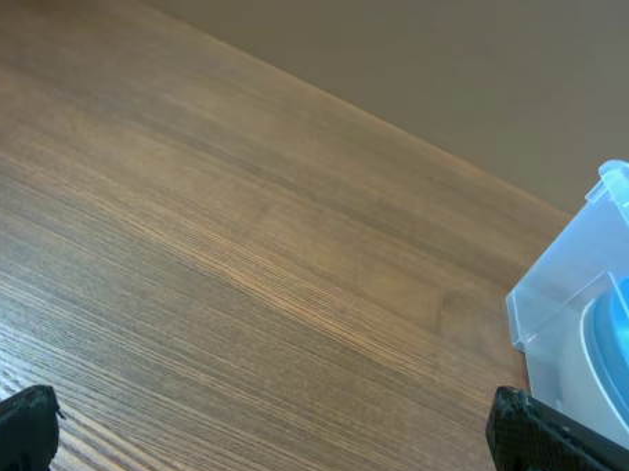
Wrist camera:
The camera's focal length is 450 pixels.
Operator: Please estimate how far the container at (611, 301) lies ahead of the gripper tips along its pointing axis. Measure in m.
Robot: About 0.162 meters.
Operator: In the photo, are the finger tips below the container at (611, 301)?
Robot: Yes.
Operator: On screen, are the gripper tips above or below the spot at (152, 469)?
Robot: In the photo, the gripper tips are above the spot at (152, 469).
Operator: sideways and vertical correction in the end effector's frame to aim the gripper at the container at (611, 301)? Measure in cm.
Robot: The gripper should go 20.7 centimeters right and 7.7 centimeters down.
